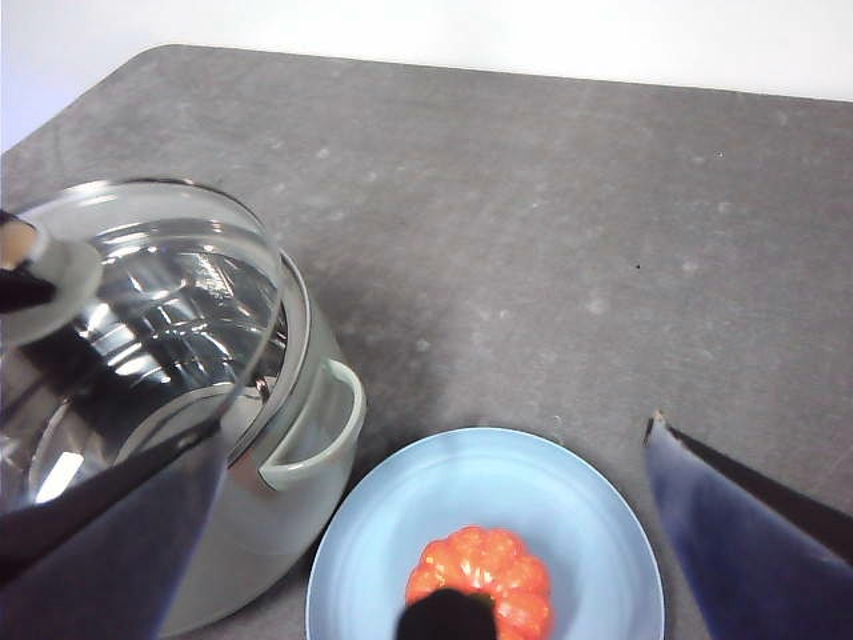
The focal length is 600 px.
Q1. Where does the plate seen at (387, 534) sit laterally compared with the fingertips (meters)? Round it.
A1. 0.03 m to the left.

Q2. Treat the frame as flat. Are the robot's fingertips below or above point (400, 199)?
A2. Below.

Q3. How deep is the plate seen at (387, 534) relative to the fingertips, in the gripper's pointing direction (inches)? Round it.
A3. 8 in.

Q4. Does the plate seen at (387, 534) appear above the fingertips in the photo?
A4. No.

